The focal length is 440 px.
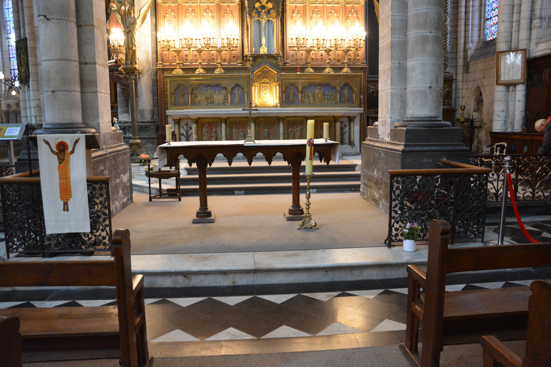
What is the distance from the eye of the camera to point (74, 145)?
423 centimetres

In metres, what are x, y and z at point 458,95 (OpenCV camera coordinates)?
(6.29, -3.04, 15.18)

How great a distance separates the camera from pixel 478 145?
14.3 metres

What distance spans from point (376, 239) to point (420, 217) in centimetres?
56

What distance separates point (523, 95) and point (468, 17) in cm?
395

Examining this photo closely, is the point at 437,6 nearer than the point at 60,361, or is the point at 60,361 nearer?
the point at 60,361

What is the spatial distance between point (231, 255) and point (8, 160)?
1276cm

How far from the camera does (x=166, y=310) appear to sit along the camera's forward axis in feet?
11.9

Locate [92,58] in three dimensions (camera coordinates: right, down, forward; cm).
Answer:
(-235, -160, 566)

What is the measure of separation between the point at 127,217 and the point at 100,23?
265cm

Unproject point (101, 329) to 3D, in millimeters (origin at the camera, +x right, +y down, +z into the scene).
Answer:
(-898, 757, 2277)

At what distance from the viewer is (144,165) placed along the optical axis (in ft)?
30.3

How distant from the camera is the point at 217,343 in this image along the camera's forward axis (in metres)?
3.04

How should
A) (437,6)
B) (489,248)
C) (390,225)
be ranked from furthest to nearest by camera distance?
(437,6) > (390,225) > (489,248)

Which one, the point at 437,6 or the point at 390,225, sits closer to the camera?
the point at 390,225

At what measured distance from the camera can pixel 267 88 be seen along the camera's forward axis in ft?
36.6

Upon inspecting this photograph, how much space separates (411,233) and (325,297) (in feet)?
4.06

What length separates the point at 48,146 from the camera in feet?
13.8

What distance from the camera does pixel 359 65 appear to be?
39.1 feet

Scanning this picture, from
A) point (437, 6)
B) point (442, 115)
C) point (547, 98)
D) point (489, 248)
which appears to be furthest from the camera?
point (442, 115)

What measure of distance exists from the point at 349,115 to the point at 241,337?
8124 millimetres

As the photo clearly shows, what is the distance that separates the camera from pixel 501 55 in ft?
39.1

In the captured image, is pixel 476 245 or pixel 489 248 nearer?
pixel 489 248
